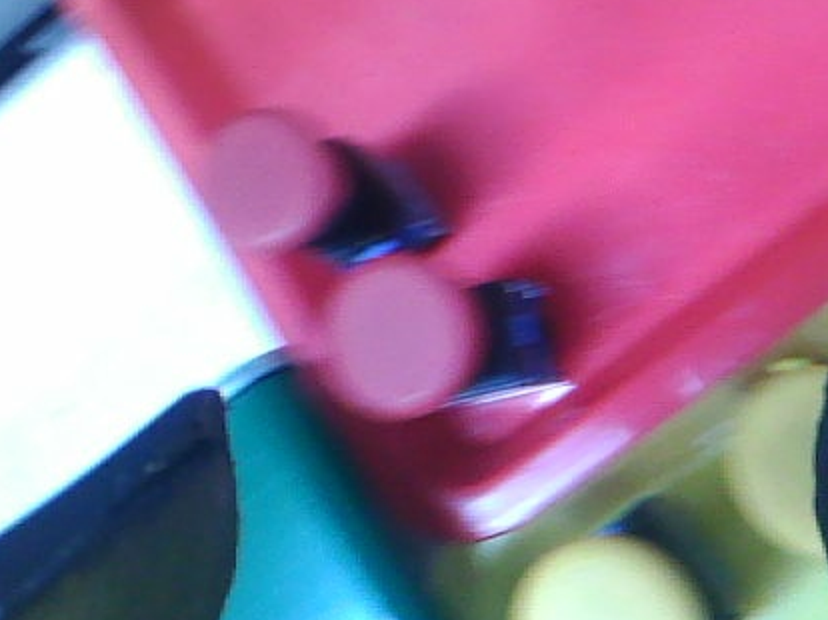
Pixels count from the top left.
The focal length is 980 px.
<question>Pushed sideways the long way to the frame's border, which border does the red tray at 699,9 hit, right or left?
[A] left
[B] right</question>
<answer>[A]</answer>
<question>Scanning the photo from the right edge inward, does the red button at 407,331 show up later than the yellow button at 607,611?
[A] yes
[B] no</question>
<answer>[A]</answer>
<question>A bar sliding in from the left side of the image would reach which one last, the red button at 407,331 or the yellow button at 607,611?
[A] the red button
[B] the yellow button</question>
<answer>[B]</answer>
<question>If the photo were a map with north at the top, would the yellow button at 607,611 be north of the red button at 407,331?
[A] no
[B] yes</question>
<answer>[A]</answer>
